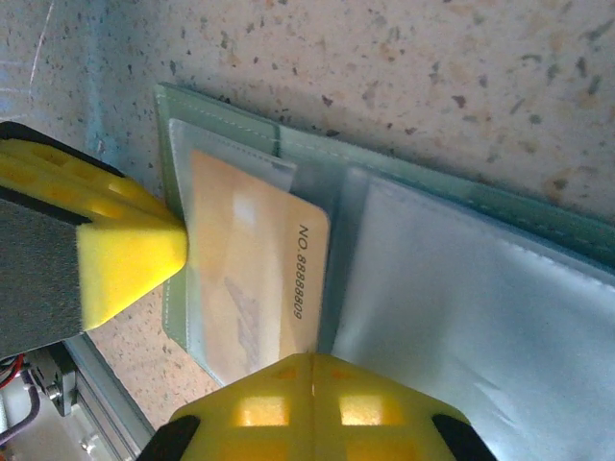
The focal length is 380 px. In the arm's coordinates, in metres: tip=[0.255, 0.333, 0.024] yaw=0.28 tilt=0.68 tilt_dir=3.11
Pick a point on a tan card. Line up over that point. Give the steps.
Tan card: pixel (261, 235)
Going straight down, the gripper lands at: (347, 347)
Offset right in the image: about -0.020 m
Offset up in the image: about 0.032 m
Image right, in the arm's axes = (cos(yaw), sin(yaw)) = (cos(0.28), sin(0.28)) = (0.961, 0.276)
Image up, in the arm's axes = (-sin(yaw), cos(yaw)) = (-0.276, 0.961)
Move = offset right * image right + offset up * image up = -0.020 * (0.961, 0.276) + 0.032 * (-0.276, 0.961) = (-0.028, 0.025) m
Target = tip + move = (0.255, 0.333) + (-0.028, 0.025) = (0.227, 0.358) m
Length of the move = sqrt((-0.028)^2 + 0.025^2) = 0.038 m
Lined up already (within 0.02 m)? 0.038 >= 0.02, so no
